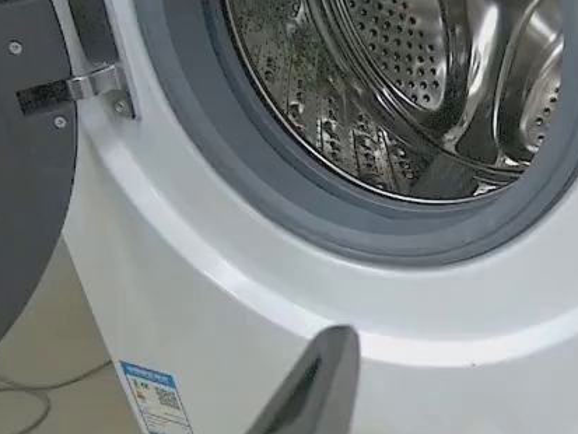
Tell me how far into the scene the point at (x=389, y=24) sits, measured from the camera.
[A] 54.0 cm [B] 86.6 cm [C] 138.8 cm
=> B
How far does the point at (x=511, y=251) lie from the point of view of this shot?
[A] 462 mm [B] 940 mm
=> A
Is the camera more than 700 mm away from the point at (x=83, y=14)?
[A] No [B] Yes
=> A
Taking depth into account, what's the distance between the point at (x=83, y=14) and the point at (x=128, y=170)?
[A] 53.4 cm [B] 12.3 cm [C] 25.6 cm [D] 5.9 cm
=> B
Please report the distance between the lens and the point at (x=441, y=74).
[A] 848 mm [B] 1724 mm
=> A
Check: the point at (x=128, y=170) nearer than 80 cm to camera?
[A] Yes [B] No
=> A
